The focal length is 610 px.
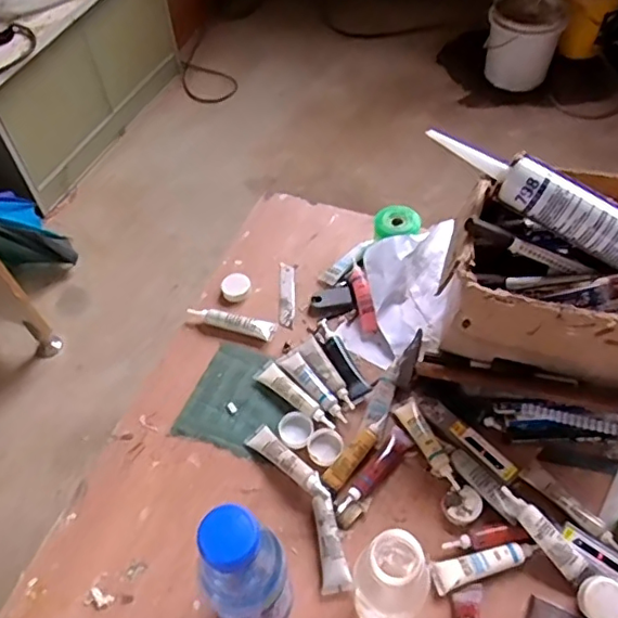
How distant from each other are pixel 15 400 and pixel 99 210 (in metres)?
0.676

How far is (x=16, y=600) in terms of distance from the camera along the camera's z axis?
21.73 inches

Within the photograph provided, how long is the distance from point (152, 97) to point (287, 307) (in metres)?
1.640

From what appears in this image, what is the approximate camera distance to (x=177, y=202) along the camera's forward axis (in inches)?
79.43

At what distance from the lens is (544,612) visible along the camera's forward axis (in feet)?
1.719

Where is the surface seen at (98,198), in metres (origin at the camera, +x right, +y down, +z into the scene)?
(-0.654, -0.341, 1.896)

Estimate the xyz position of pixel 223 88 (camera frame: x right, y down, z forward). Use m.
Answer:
(-0.304, -0.789, 2.185)

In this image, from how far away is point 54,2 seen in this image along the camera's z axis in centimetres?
160.2

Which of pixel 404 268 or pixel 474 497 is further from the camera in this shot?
pixel 404 268

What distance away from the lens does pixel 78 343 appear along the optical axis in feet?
5.183

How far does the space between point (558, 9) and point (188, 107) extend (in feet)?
4.854

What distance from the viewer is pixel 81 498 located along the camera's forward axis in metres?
0.597

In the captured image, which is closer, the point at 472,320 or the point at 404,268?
the point at 472,320

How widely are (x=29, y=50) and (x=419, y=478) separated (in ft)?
4.842

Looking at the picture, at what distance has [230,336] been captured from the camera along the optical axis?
2.323ft

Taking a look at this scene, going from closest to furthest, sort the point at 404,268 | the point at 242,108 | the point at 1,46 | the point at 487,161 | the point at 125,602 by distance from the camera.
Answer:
the point at 125,602
the point at 487,161
the point at 404,268
the point at 1,46
the point at 242,108

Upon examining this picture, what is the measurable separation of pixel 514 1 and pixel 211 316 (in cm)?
232.3

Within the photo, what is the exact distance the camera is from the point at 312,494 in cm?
58.6

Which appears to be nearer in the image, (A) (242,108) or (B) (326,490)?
(B) (326,490)

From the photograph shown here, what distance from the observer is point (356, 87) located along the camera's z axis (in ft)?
6.910

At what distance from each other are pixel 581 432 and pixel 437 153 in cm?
163.2

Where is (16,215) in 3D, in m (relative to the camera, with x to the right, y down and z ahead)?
(-0.750, -0.241, 1.569)

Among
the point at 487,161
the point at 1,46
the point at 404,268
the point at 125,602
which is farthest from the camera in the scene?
the point at 1,46
